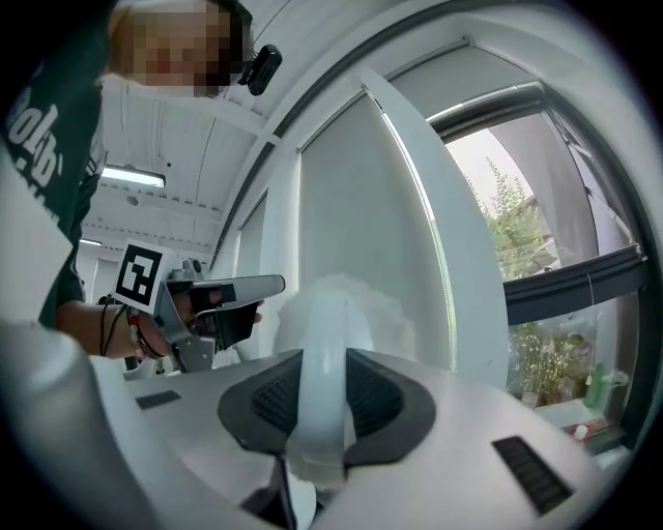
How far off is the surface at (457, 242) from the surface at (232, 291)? approx. 14.0 inches
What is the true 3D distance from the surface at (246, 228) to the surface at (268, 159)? approx. 43.6 inches
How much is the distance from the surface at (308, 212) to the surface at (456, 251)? approx. 35.5 inches
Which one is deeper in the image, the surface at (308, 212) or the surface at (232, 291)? the surface at (308, 212)
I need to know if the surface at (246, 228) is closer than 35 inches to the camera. no
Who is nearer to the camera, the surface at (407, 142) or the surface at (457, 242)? the surface at (457, 242)
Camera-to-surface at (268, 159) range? approx. 55.3 inches
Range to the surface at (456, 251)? approx. 9.4 inches
